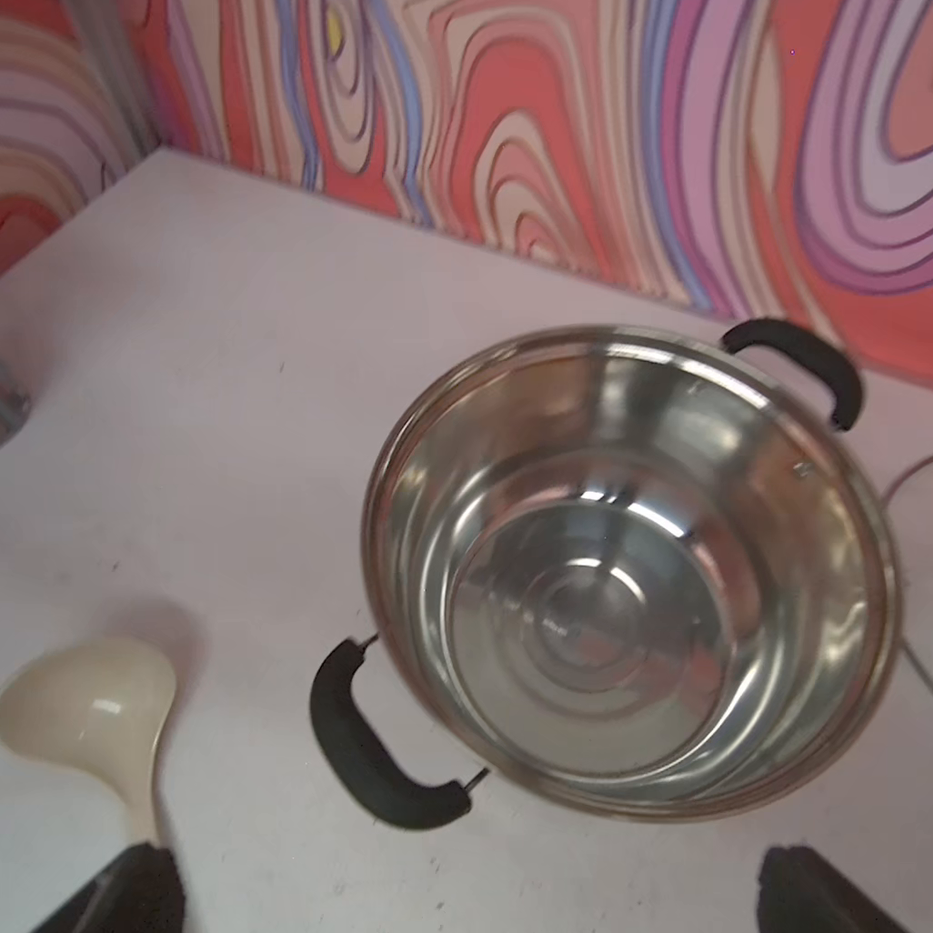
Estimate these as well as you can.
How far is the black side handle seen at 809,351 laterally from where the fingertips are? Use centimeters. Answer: About 18.8 centimeters right, I think.
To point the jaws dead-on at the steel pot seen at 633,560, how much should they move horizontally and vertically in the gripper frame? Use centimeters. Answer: Shift 9.8 centimeters right and 11.4 centimeters down.
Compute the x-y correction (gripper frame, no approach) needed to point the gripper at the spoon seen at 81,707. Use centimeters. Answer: The gripper should go 24.9 centimeters left and 16.7 centimeters down.
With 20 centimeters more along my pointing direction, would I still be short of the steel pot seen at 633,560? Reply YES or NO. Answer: YES
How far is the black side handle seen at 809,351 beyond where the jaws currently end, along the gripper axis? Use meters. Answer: 0.307 meters from the fingertips.
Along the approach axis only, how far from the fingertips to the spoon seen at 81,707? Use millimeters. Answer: Roughly 226 millimeters ahead of the tips.
